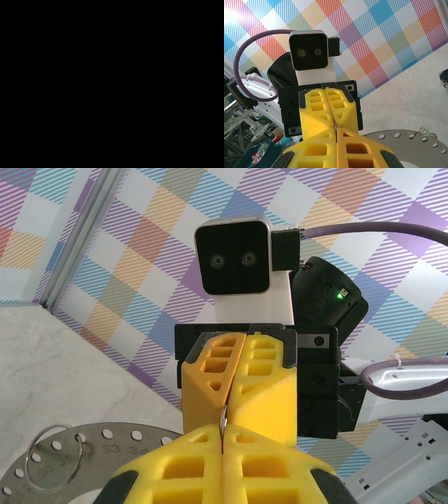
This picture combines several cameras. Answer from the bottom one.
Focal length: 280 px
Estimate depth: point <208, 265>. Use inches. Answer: Roughly 6 inches.
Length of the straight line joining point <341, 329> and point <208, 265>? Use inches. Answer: The distance is about 5 inches.
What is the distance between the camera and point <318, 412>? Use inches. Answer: Somewhere near 6 inches.
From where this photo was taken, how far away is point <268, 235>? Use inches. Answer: I'd say 6 inches.
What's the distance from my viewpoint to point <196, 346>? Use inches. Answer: 5 inches or so.
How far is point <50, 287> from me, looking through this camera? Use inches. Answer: I'd say 30 inches.
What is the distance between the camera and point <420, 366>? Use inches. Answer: The camera is 12 inches from point <420, 366>.
